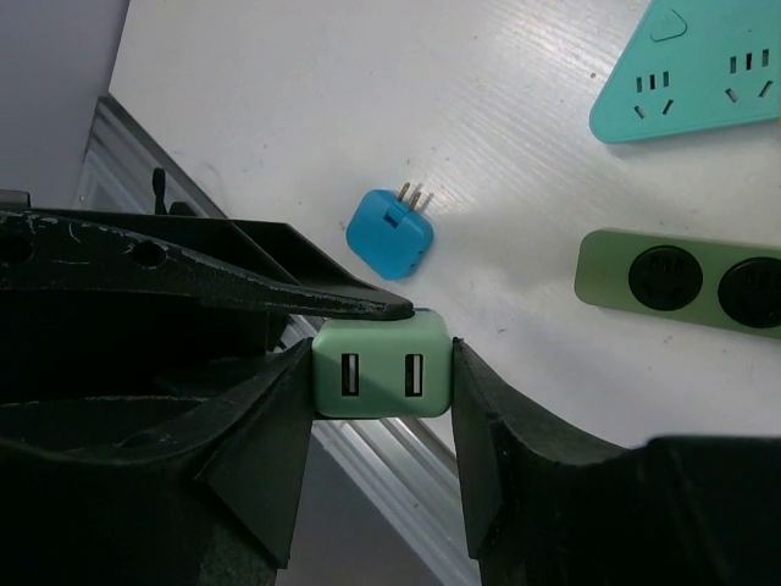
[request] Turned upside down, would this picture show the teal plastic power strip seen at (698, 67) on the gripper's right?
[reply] no
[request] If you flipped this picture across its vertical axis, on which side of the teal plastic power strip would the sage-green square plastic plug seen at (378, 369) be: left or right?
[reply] right
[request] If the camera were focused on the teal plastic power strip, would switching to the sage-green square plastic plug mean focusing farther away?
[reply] no
